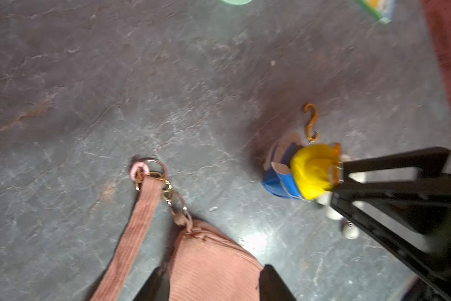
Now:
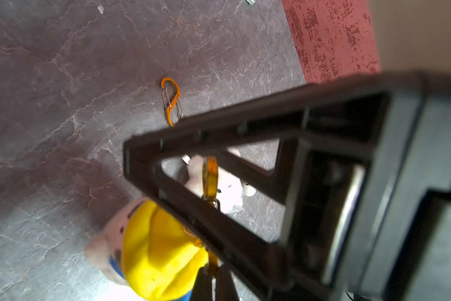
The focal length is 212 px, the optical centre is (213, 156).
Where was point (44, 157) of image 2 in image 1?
[244, 155]
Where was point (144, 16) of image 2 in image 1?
[297, 60]
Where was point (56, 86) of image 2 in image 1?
[251, 115]
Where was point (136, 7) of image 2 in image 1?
[292, 55]
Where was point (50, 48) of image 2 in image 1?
[249, 93]
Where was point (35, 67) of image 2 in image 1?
[243, 105]
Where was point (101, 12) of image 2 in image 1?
[273, 64]
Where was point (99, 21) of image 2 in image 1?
[271, 70]
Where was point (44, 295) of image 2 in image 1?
[241, 229]
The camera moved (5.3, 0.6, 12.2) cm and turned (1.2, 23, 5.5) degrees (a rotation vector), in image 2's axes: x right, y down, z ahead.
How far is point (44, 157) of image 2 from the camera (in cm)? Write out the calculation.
Match in image 1: (244, 155)
Lens distortion: small
Without the rotation = (244, 155) rotated by (-1.2, -23, -5.5) degrees = (158, 161)
Shift in x = 158 − 44 = 114 px
Pixels from centre = 158 − 213 = -55 px
Depth = (focal length × move right − pixels from centre × move ahead) / shift = (212 × 5.3 − (-55) × 12.2) / 114 = (1123.6 − (-671)) / 114 = 1794.6 / 114 = 15.7 cm
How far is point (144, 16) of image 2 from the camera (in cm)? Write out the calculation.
Match in image 1: (297, 60)
Lens distortion: small, but non-square pixels can throw off triangulation
Estimated depth ≈ 23.3 cm
